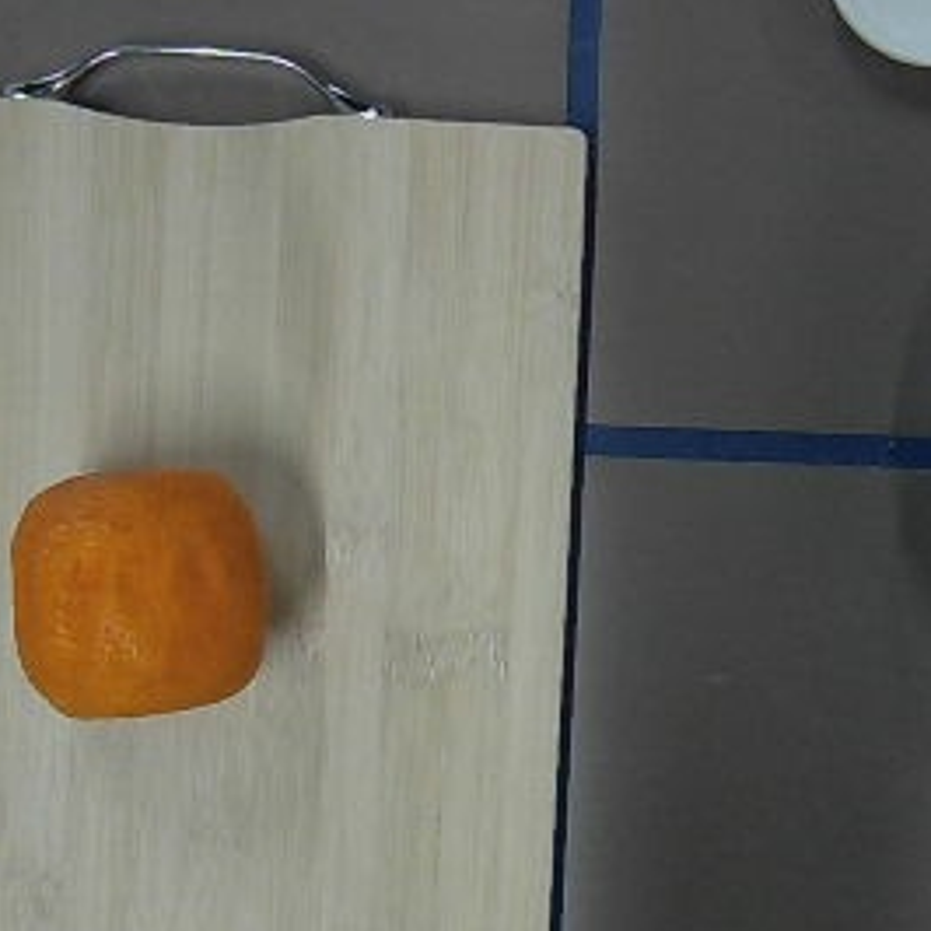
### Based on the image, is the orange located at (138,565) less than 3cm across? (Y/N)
N

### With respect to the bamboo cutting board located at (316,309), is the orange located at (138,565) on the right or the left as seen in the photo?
Left

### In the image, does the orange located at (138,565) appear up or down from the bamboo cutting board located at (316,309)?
Down

